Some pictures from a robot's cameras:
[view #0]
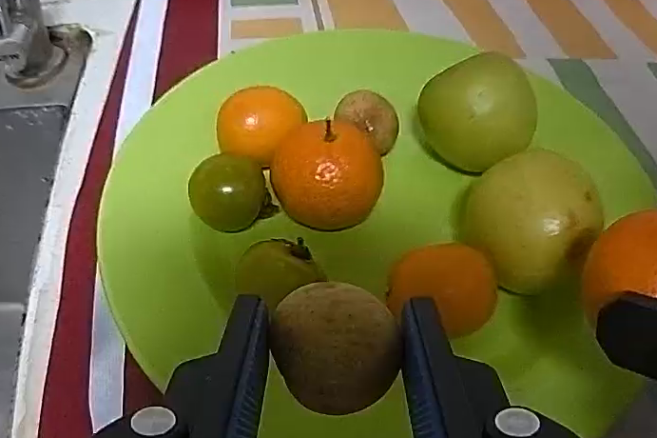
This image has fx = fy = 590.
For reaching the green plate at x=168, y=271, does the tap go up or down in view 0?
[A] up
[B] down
B
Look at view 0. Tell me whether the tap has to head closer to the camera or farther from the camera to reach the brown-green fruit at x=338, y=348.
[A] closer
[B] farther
A
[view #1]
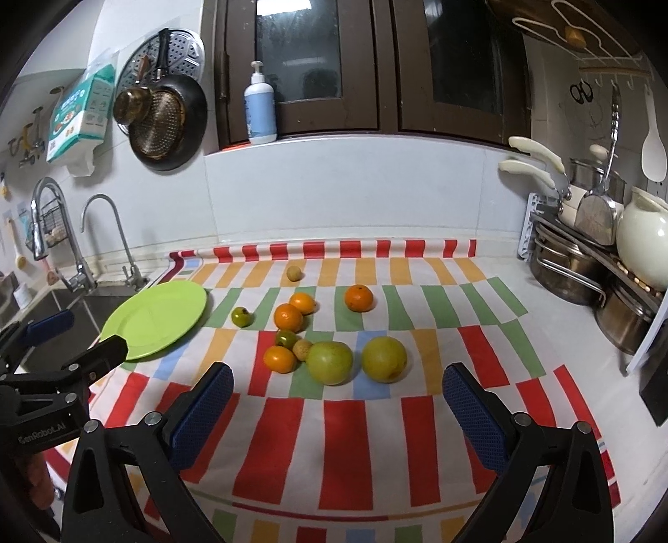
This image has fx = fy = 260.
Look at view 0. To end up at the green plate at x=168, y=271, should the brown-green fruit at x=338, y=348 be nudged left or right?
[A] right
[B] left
B
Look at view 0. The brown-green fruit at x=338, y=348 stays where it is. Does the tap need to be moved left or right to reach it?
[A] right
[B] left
A
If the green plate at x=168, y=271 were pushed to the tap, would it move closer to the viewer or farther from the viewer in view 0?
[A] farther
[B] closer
A
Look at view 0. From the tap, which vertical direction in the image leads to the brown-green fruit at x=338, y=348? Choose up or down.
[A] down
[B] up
A
